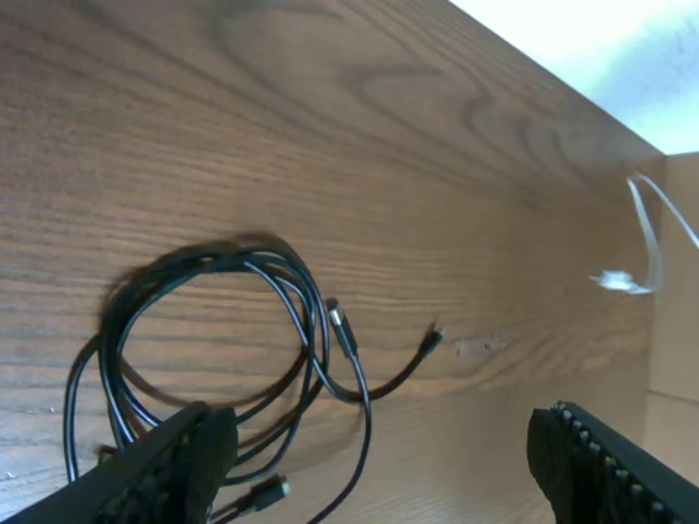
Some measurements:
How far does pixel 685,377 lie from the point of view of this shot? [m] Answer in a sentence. Pixel 685,377 appears at a camera distance of 0.732 meters.
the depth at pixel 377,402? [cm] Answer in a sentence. From the lens, pixel 377,402 is about 37.9 centimeters away.
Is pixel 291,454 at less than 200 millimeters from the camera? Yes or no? no
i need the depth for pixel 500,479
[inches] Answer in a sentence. Along the camera's viewing axis, pixel 500,479 is 19.6 inches out.
